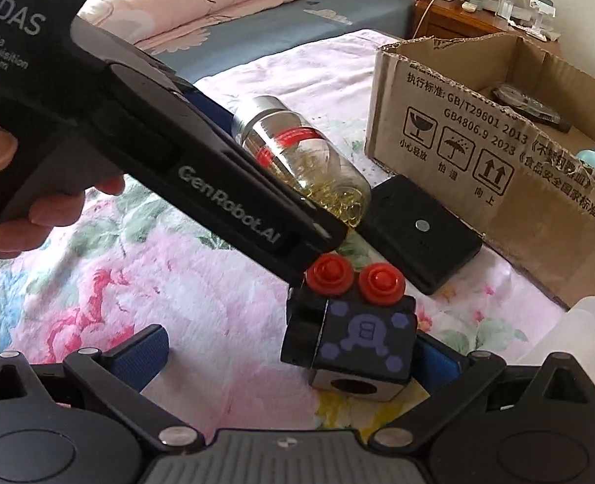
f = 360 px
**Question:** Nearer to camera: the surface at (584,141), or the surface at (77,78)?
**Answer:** the surface at (77,78)

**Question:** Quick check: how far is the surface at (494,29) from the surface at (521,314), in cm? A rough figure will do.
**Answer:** 102 centimetres

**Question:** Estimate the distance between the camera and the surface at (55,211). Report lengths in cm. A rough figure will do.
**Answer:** 12 centimetres

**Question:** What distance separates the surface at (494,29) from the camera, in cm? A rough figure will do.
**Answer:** 81 centimetres

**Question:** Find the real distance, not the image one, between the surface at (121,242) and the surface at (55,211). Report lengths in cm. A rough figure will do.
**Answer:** 7 centimetres

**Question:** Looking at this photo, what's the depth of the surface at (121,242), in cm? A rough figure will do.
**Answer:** 18 centimetres

